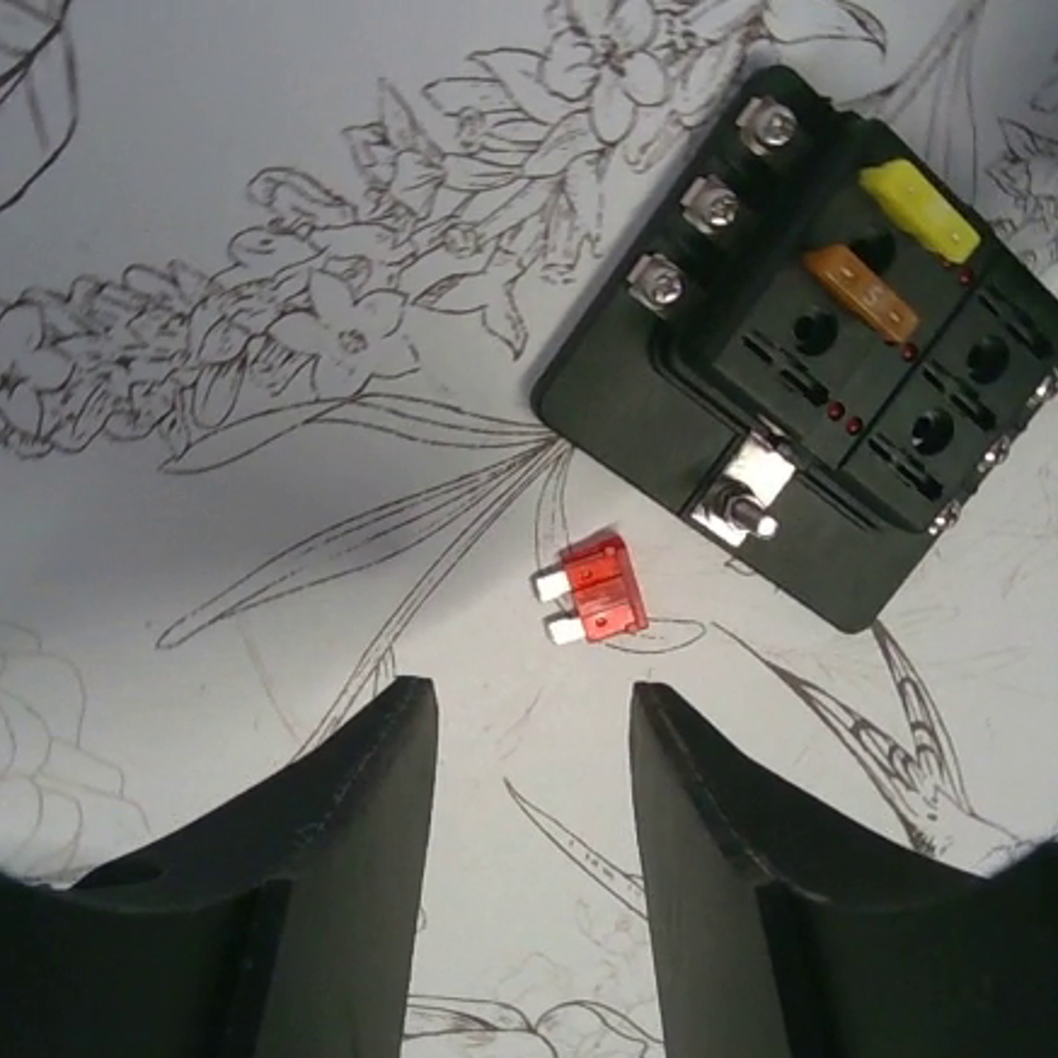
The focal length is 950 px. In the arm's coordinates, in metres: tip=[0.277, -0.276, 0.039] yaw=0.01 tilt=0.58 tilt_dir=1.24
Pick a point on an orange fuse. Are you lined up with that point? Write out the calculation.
Orange fuse: pixel (836, 267)
Going straight down, the gripper lands at: (467, 619)
Gap right in the picture ≈ 0.054 m
Gap up in the picture ≈ 0.064 m
Picture right, in the arm's axes = (cos(yaw), sin(yaw)) = (cos(0.01), sin(0.01)) = (1.000, 0.010)
Picture up, in the arm's axes = (-sin(yaw), cos(yaw)) = (-0.010, 1.000)
Move = gap right × picture right + gap up × picture up = 0.054 × (1.000, 0.010) + 0.064 × (-0.010, 1.000) = (0.053, 0.065) m
Target = tip + move = (0.277, -0.276) + (0.053, 0.065) = (0.330, -0.211) m
Length of the move = √(0.053² + 0.065²) = 0.084 m
Lined up (within 0.02 m)? 0.084 ≥ 0.02, so no
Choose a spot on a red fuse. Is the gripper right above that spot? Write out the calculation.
Red fuse: pixel (594, 575)
Going straight down, the gripper lands at: (467, 619)
Gap right in the picture ≈ 0.025 m
Gap up in the picture ≈ 0.009 m
Picture right, in the arm's axes = (cos(yaw), sin(yaw)) = (cos(0.01), sin(0.01)) = (1.000, 0.010)
Picture up, in the arm's axes = (-sin(yaw), cos(yaw)) = (-0.010, 1.000)
Move = gap right × picture right + gap up × picture up = 0.025 × (1.000, 0.010) + 0.009 × (-0.010, 1.000) = (0.025, 0.009) m
Target = tip + move = (0.277, -0.276) + (0.025, 0.009) = (0.302, -0.267) m
Length of the move = √(0.025² + 0.009²) = 0.027 m
Lined up (within 0.02 m)? 0.027 ≥ 0.02, so no
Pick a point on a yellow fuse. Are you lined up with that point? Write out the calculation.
Yellow fuse: pixel (916, 207)
Going straight down, the gripper lands at: (467, 619)
Gap right in the picture ≈ 0.066 m
Gap up in the picture ≈ 0.073 m
Picture right, in the arm's axes = (cos(yaw), sin(yaw)) = (cos(0.01), sin(0.01)) = (1.000, 0.010)
Picture up, in the arm's axes = (-sin(yaw), cos(yaw)) = (-0.010, 1.000)
Move = gap right × picture right + gap up × picture up = 0.066 × (1.000, 0.010) + 0.073 × (-0.010, 1.000) = (0.065, 0.074) m
Target = tip + move = (0.277, -0.276) + (0.065, 0.074) = (0.342, -0.202) m
Length of the move = √(0.065² + 0.074²) = 0.098 m
Lined up (within 0.02 m)? 0.098 ≥ 0.02, so no
